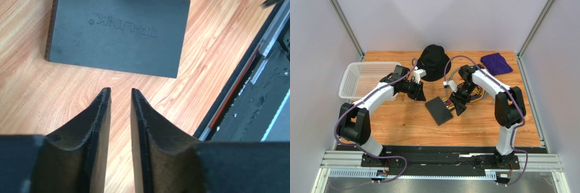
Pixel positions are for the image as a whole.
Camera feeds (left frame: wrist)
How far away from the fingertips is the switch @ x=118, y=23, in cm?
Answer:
The switch @ x=118, y=23 is located 11.6 cm from the end effector's fingertips.
